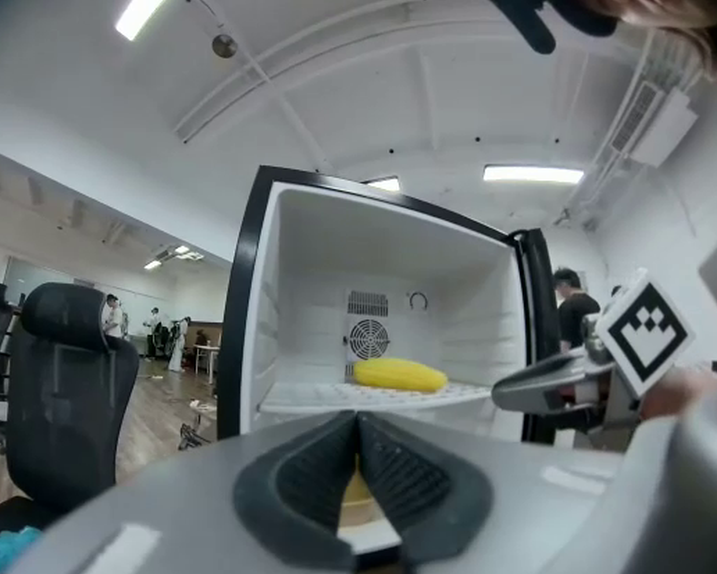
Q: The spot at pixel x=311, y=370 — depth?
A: The camera is 0.372 meters from the spot at pixel x=311, y=370.
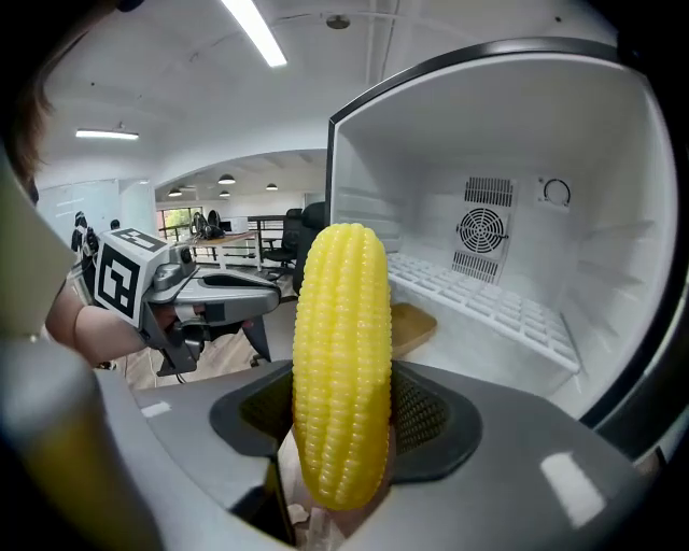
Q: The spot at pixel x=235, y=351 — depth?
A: The camera is 1.224 meters from the spot at pixel x=235, y=351.
